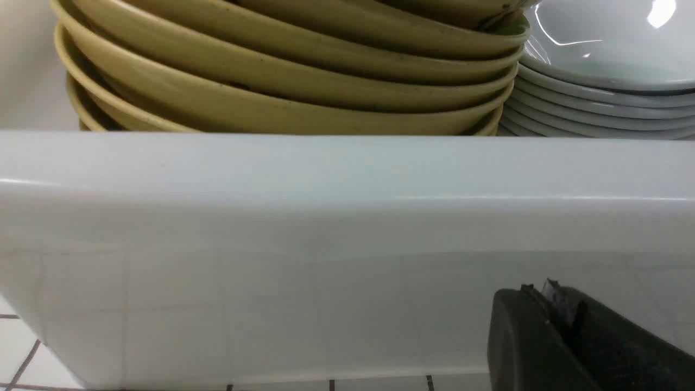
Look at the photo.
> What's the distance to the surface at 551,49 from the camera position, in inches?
Approximately 11.0 inches.
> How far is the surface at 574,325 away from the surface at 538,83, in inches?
Approximately 6.3 inches.
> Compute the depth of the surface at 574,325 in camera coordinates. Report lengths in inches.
Approximately 3.9 inches.
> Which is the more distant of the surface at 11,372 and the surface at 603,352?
The surface at 11,372.
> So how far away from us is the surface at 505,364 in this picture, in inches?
Approximately 4.0 inches.
